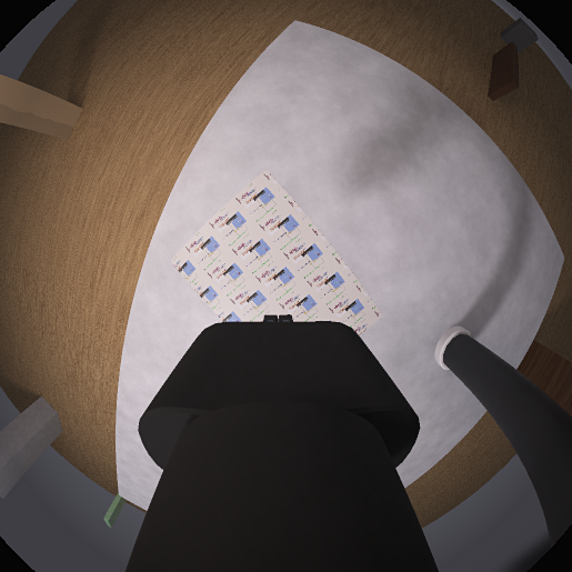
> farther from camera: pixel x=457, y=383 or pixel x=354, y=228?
pixel x=457, y=383
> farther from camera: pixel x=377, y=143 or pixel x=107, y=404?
pixel x=107, y=404
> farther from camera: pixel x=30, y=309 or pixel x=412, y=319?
pixel x=30, y=309
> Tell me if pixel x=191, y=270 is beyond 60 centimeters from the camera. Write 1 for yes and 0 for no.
0
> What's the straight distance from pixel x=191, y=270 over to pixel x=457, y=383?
59.7 centimeters
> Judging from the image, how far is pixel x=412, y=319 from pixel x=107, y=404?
210.4 centimeters
